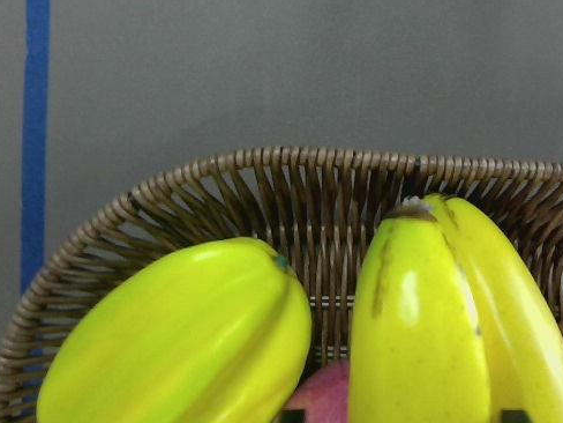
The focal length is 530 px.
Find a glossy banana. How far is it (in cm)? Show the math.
Pixel: (418, 358)
Edge pixels: (353, 311), (475, 311)
Size in the image = 475 - 353 = 122 px
Physical size ≈ 3.2 cm
Depth = focal length · physical size / size in the image = 530 · 3.2 / 122 = 13.9 cm
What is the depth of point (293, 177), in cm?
19.9
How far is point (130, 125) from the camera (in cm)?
23.2
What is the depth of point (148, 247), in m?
0.211
